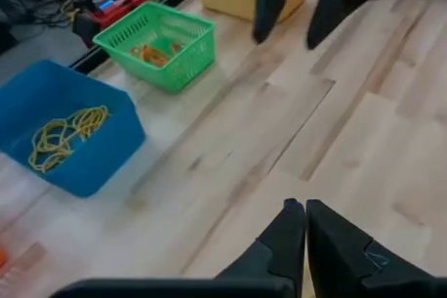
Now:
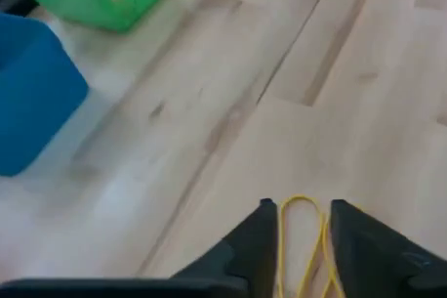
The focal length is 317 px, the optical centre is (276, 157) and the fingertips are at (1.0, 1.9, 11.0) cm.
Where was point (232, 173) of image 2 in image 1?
[244, 224]
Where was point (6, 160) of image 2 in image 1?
[84, 185]
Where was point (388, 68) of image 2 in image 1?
[366, 160]
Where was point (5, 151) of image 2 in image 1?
[86, 181]
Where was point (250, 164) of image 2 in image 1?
[257, 220]
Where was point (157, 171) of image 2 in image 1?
[191, 212]
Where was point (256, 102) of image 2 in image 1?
[268, 171]
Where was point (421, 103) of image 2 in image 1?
[384, 192]
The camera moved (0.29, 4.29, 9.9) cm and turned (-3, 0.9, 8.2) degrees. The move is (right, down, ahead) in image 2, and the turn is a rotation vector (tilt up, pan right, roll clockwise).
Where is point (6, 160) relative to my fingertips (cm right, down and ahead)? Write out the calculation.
Same point in image 1: (84, 185)
Lens distortion: small
With the camera's turn undone = (84, 185) rotated by (3, -0.9, -8.2) degrees = (83, 196)
Shift in x = 83 − 6 = 77 px
Pixels from centre = 83 − 276 = -193 px
Depth = (focal length × move right − pixels from centre × move ahead) / shift = (317 × 0.29 − (-193) × 9.9) / 77 = (91.93 − (-1910.7)) / 77 = 2002.63 / 77 = 26.0 cm
Right of the camera ≈ -22.4 cm
Down from the camera ≈ 0.3 cm
Offset = (right, down, depth) − fingertips = (-22.4, 0.3, 26.0) − (1.0, 1.9, 11.0) = (-23.4, -1.6, 15.0) cm
Would closing now pinch that exact spot? no
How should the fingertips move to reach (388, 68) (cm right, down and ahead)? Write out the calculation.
Same point in image 1: (366, 160)
Lens distortion: small
With the camera's turn undone = (366, 160) rotated by (3, -0.9, -8.2) degrees = (359, 131)
Shift in y = 131 − 68 = 63 px
Pixels from centre = 131 − 157 = -26 px
Depth = (focal length × move down − pixels from centre × move ahead) / shift = (317 × 4.29 − (-26) × 9.9) / 63 = (1359.93 − (-257.4)) / 63 = 1617.33 / 63 = 25.7 cm
Right of the camera = (x − centre x) × depth / focal length = (388 − 276) × 25.7 / 317 = 9.1 cm
Down from the camera = (y − centre y) × depth / focal length = (68 − 157) × 25.7 / 317 = -7.2 cm
Offset = (right, down, depth) − fingertips = (9.1, -7.2, 25.7) − (1.0, 1.9, 11.0) = (8.1, -9.1, 14.7) cm
Would closing now pinch that exact spot? no
